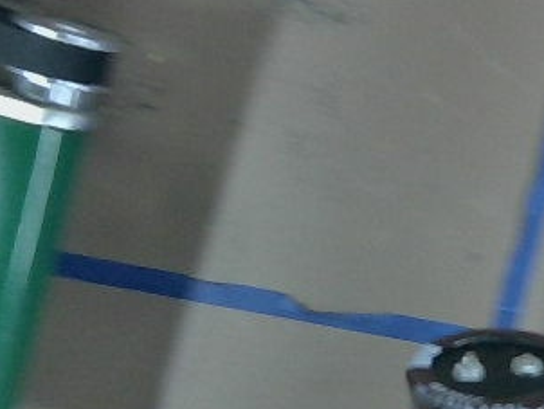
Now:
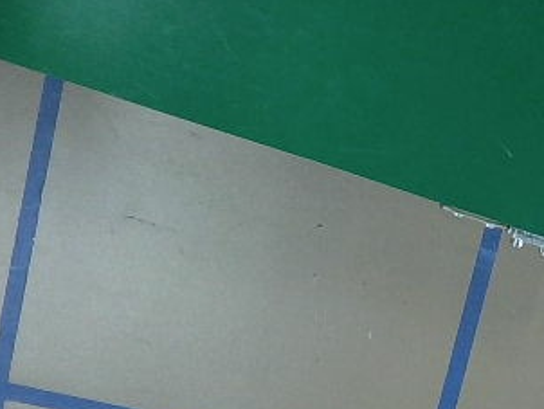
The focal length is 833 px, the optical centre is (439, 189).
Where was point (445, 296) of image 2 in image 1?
out of view
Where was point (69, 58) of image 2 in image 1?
out of view
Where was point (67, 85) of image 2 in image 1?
out of view
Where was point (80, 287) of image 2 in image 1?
out of view
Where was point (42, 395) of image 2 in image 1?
out of view
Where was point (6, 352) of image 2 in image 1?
out of view
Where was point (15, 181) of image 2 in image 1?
out of view
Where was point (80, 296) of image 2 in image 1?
out of view
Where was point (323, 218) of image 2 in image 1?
out of view
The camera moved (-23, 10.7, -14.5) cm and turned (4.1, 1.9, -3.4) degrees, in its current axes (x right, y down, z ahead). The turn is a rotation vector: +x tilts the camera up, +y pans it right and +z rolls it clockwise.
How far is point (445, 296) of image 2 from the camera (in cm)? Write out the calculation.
In image 1: out of view, so can't triangulate
Depth by eye: about 46.7 cm
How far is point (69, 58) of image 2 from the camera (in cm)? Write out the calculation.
In image 1: out of view, so can't triangulate
Depth by eye: about 37.1 cm
